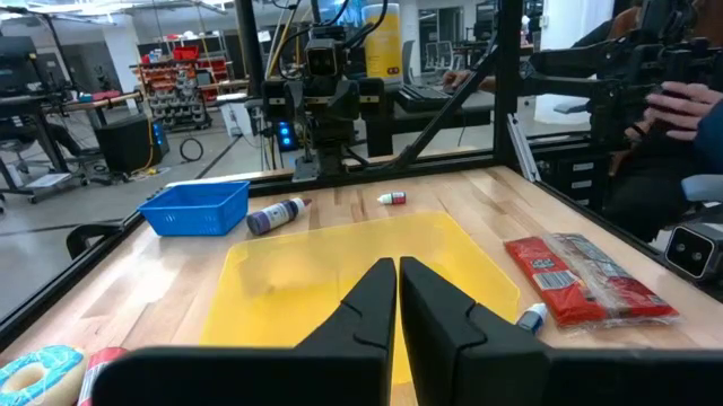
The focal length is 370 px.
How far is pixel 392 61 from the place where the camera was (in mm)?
1087

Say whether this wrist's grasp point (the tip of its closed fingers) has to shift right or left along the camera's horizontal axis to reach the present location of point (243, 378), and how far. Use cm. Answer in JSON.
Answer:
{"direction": "left", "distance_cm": 2.2}

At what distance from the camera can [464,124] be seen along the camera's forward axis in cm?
104.3

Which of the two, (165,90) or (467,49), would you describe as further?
(165,90)

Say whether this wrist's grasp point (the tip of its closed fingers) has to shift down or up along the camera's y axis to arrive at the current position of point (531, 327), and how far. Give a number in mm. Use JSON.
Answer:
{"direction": "down", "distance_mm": 90}

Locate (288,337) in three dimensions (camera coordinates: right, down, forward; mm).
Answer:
(-75, 131, 361)

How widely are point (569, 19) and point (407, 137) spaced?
3206 millimetres

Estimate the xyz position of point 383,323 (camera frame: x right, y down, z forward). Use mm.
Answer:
(3, 21, 66)

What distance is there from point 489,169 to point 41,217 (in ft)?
11.598

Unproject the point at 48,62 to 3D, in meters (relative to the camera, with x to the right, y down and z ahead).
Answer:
(-2.965, -1.346, 3.391)

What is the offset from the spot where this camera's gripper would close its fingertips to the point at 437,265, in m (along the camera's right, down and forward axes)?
(0.082, 0.056, 0.349)

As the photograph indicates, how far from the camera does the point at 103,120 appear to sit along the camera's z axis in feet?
11.954

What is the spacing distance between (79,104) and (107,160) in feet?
1.858

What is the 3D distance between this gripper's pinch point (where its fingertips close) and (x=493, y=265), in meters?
0.247

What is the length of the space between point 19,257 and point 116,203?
0.769 m

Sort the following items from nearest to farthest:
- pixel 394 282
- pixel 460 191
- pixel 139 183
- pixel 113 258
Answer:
pixel 394 282 → pixel 113 258 → pixel 460 191 → pixel 139 183

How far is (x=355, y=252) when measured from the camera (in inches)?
19.07

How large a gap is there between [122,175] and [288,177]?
350.7cm

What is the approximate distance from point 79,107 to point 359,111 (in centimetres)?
393.5

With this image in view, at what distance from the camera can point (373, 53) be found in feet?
3.515

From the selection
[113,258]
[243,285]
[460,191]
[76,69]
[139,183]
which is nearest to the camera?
[243,285]

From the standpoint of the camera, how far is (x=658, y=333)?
12.39 inches

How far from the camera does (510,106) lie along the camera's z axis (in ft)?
2.440

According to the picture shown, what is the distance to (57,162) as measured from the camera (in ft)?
11.378

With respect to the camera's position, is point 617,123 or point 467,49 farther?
point 467,49

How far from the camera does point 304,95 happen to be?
558 millimetres

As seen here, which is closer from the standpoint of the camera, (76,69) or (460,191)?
(460,191)
